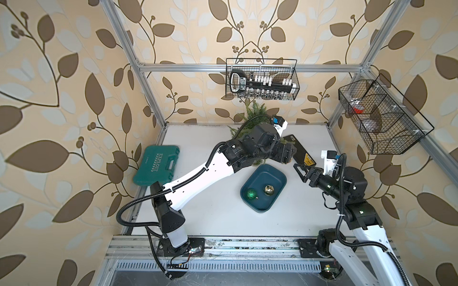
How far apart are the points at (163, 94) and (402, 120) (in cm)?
119.5
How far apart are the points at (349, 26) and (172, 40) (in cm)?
82.7
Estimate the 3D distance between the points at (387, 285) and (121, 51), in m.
1.284
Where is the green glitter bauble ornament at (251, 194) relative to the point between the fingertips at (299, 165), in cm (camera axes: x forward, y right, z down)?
15.3, -17.9, 16.3
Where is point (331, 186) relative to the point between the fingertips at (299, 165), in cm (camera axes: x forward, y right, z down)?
-11.9, 6.6, 5.7
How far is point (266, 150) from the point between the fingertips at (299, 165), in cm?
23.8
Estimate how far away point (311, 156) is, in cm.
104.9
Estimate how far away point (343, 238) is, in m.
0.644
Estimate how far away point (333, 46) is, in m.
0.867
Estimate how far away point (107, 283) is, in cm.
68.3
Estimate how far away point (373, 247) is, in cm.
45.1
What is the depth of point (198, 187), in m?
0.441
